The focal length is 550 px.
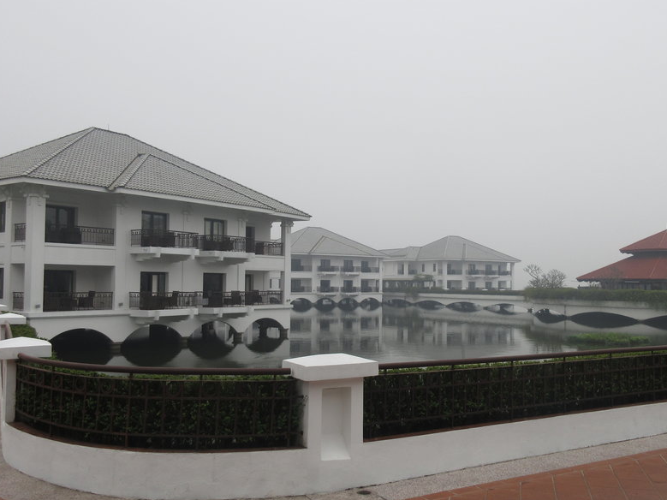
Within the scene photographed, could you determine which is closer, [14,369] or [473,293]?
[14,369]

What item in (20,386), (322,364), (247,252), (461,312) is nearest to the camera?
(322,364)

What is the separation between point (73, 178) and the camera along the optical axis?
20.2 metres

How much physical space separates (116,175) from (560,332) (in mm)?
31996

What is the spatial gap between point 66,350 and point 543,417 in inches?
842

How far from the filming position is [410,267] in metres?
76.3

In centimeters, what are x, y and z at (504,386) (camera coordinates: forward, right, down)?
(629, 201, 160)

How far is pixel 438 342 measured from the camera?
108 feet

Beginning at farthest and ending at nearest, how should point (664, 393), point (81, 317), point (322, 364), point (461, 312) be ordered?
point (461, 312) > point (81, 317) > point (664, 393) > point (322, 364)

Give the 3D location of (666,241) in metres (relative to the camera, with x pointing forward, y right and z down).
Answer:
(48.31, 30.27, -0.81)

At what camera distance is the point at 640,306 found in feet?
140

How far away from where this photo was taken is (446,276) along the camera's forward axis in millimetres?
70905

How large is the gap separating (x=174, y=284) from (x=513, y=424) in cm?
1930

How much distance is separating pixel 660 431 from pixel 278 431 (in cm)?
543

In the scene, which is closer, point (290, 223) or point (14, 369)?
point (14, 369)

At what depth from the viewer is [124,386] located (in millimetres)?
5241

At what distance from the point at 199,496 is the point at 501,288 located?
73.3m

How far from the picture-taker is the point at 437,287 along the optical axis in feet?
227

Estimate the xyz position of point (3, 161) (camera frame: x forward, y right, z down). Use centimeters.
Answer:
(2443, -1417, -380)

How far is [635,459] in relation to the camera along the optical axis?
20.0ft

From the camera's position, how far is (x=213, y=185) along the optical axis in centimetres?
2551

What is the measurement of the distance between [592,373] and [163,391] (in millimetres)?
5270

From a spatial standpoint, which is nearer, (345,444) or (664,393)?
(345,444)
